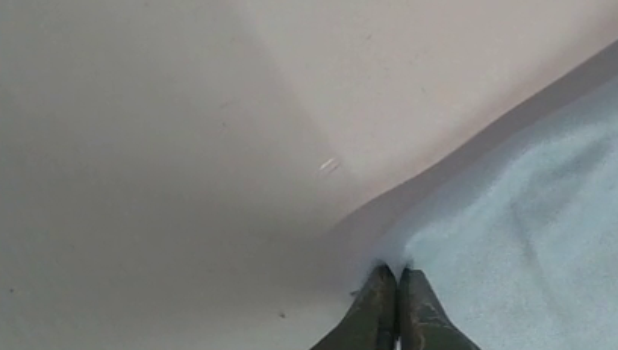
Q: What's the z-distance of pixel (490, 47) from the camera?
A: 0.152 metres
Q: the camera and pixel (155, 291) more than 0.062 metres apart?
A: Yep
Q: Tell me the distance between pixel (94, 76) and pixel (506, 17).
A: 0.091 metres
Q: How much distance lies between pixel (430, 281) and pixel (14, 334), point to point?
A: 0.089 metres
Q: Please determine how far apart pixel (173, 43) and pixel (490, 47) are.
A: 0.071 metres
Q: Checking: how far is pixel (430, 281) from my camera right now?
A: 0.155 metres
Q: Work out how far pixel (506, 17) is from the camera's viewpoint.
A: 0.152 metres
